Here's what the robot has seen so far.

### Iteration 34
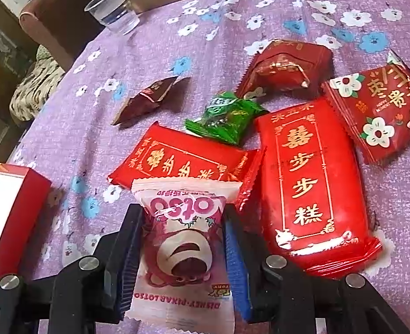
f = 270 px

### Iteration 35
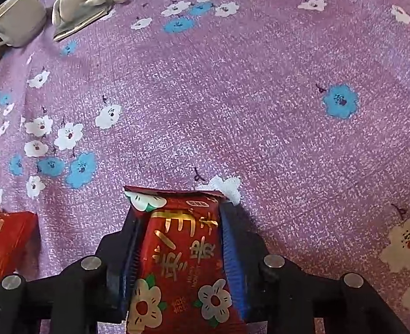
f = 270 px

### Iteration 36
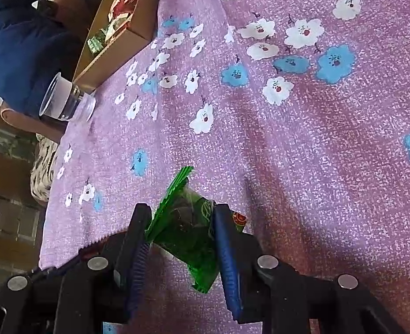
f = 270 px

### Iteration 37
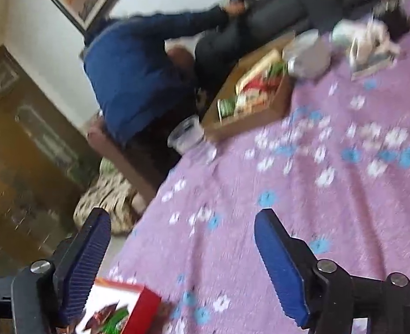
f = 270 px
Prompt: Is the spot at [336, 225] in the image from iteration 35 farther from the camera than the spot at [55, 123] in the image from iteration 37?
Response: No.

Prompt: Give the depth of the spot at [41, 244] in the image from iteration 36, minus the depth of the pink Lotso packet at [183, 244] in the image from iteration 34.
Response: 252.7 centimetres.

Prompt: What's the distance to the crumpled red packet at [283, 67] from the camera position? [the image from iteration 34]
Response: 15.5 centimetres.

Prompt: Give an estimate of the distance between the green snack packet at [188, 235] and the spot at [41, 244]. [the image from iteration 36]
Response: 324.6 centimetres.

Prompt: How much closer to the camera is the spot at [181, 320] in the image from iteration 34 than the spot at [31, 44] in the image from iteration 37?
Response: 240.0 centimetres.

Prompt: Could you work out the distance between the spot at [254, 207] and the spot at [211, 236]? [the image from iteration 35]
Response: 3.0 centimetres.

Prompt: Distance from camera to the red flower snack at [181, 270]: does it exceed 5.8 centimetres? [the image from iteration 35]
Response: Yes.

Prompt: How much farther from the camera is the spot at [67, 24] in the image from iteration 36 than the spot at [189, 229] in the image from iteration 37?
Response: 83.3 centimetres.

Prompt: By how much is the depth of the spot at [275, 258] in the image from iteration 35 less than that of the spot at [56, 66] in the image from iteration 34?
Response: 171.5 centimetres.

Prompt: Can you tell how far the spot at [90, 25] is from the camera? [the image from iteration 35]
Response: 25.2 centimetres.

